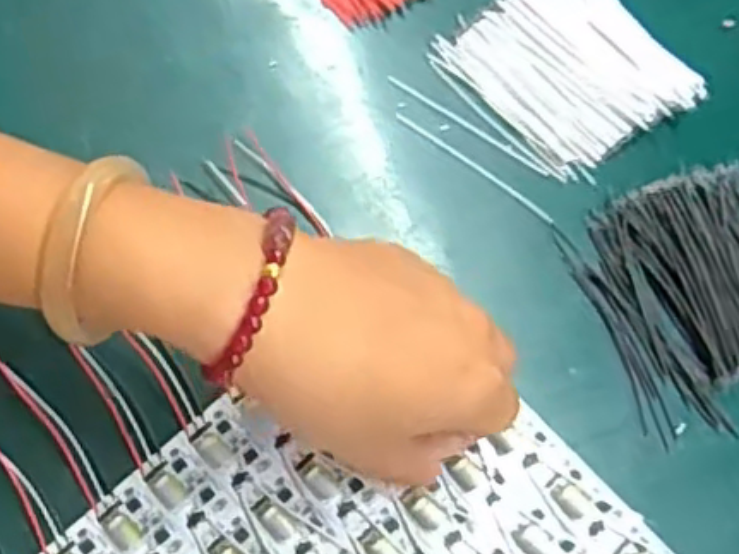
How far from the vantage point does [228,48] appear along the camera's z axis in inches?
16.74

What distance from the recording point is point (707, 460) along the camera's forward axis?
1.322ft

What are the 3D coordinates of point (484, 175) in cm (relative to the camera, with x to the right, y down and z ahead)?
(4.8, -4.4, 42.9)

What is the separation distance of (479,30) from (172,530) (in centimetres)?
25.8

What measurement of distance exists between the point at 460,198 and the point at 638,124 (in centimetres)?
8.7

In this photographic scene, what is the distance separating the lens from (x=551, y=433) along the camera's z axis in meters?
0.392

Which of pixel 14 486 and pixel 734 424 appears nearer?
pixel 14 486

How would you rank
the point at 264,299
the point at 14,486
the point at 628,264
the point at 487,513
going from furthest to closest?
the point at 628,264
the point at 487,513
the point at 14,486
the point at 264,299

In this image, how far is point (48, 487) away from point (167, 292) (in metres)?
0.118

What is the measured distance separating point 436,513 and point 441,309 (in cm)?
9.7

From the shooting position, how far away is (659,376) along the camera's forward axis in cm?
41.2

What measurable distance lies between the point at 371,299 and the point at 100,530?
139mm

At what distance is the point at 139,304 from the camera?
277mm

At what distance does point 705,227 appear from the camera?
1.409 feet

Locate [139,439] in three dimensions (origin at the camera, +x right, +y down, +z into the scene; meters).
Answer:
(-0.088, 0.063, 0.359)

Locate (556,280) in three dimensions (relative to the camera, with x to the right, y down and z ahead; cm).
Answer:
(7.7, 0.2, 41.8)

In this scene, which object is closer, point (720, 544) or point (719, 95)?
point (720, 544)

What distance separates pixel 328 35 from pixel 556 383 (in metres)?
0.183

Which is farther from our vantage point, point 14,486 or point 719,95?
point 719,95

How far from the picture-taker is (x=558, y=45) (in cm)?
44.7

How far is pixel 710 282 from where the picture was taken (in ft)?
1.383

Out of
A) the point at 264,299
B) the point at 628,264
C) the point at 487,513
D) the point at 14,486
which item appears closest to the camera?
the point at 264,299

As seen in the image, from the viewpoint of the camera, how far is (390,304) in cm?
30.0
